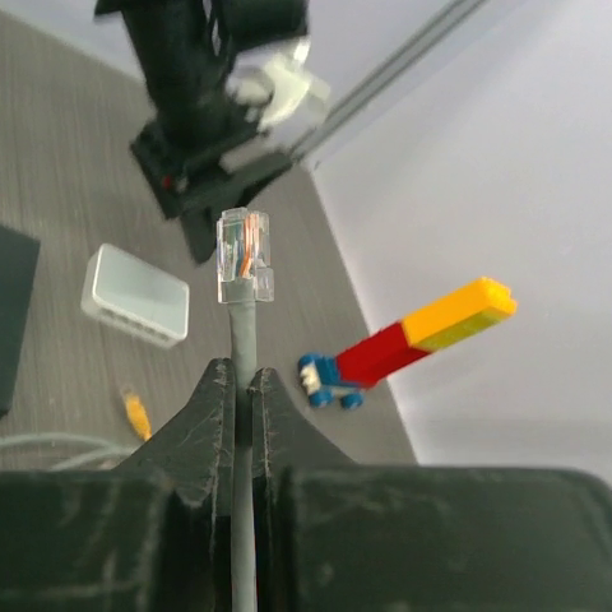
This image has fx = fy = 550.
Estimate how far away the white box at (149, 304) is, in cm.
52.5
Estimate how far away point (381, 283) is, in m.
0.888
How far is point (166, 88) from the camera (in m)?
0.373
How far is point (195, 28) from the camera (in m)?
0.350
